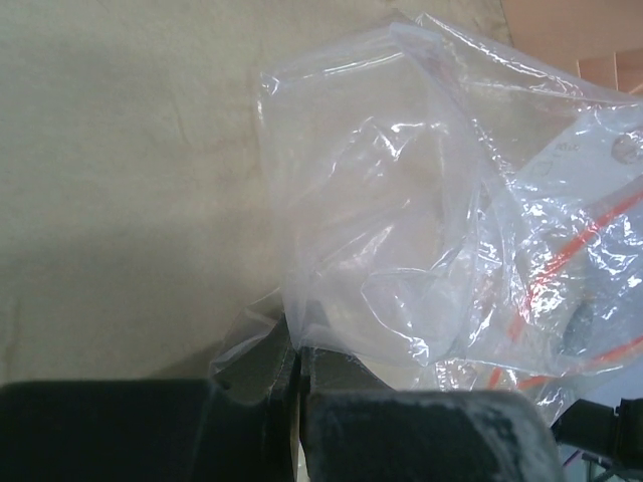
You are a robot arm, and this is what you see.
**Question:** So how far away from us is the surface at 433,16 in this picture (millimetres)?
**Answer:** 220 millimetres.

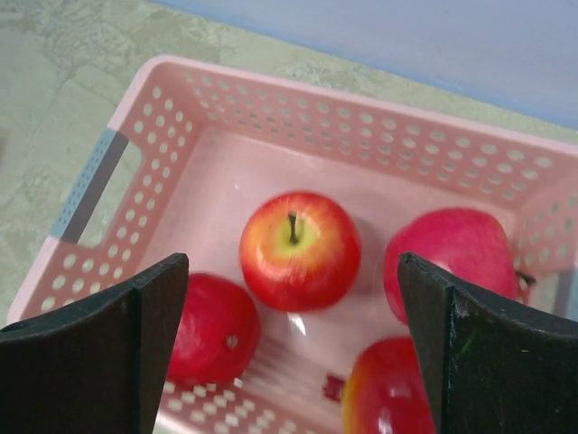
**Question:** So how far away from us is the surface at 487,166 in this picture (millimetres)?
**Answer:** 222 millimetres.

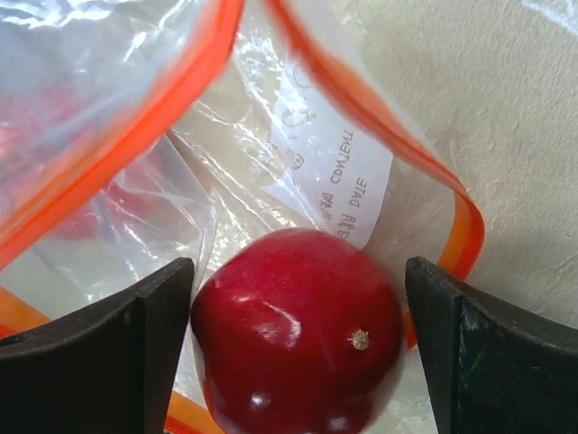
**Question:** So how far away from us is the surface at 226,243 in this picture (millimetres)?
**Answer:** 208 millimetres.

